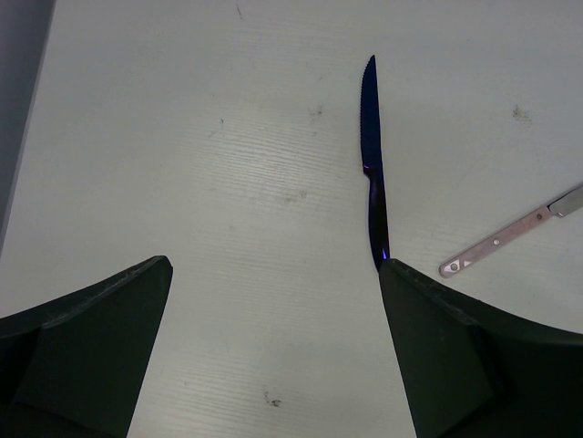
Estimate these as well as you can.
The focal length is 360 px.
Input: So how far is pixel (65,190) from pixel (295,103)? Report lengths in cm. Reply in plain English.
Output: They're about 24.1 cm apart.
Input: camera to pixel (65,190) distance pls
Report lengths in cm. Reply in plain English.
Output: Estimated at 34.6 cm.
Input: how far is it pixel (181,46) to pixel (29,359)
Report lengths in cm. Reply in plain English.
Output: Straight line: 35.7 cm.
Input: Between pixel (323,189) and pixel (35,156), how far is it? Report lengths in cm. Reply in plain English.
Output: About 28.9 cm, straight-line.
Input: Could you estimate how far pixel (295,103) is from the camera? Report lengths in cm. Reply in plain English.
Output: Roughly 34.6 cm.
